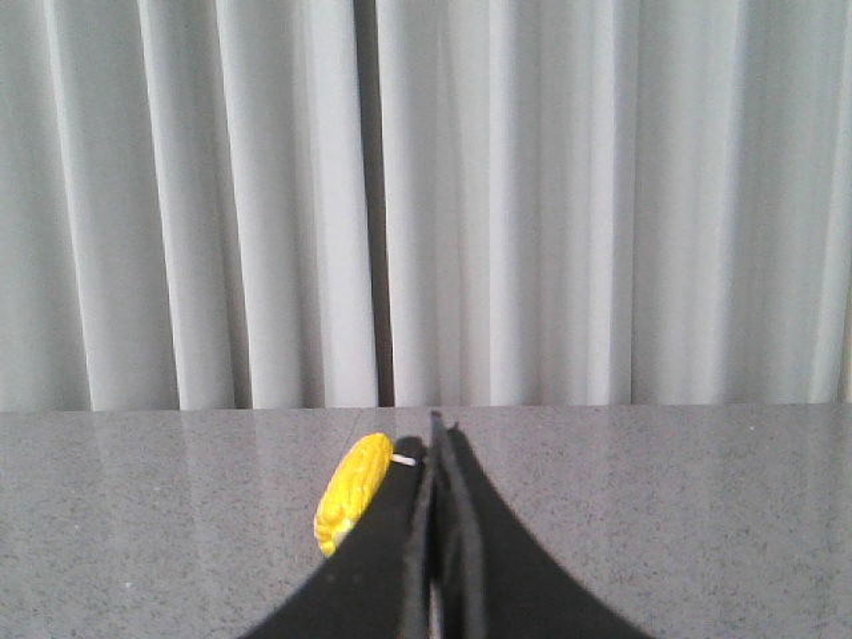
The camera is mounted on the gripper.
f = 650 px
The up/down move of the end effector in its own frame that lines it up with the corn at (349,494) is 22.3 centimeters down.
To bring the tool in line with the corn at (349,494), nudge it left.
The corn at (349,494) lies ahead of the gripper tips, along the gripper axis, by 29.6 centimeters.
